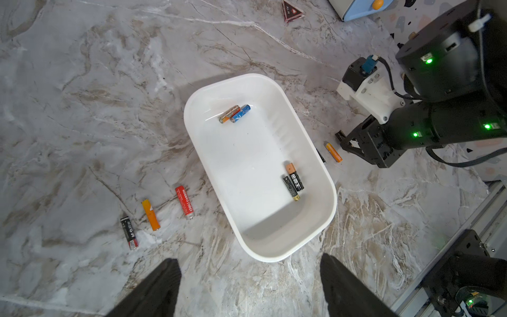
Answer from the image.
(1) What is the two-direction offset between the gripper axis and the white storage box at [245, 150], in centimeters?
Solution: left by 0.9, down by 3.3
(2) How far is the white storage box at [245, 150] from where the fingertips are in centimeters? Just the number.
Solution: 23.3
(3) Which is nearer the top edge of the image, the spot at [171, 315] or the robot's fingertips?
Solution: the robot's fingertips
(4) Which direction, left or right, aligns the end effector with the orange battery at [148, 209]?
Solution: left
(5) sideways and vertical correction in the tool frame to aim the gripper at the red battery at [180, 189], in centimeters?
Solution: left by 10.3, down by 6.1
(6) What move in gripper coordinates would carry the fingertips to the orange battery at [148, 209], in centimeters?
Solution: left by 14.3, down by 7.7, forward by 13.4
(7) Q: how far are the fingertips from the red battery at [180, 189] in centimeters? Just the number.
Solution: 19.7
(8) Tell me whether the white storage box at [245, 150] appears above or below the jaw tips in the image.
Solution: above
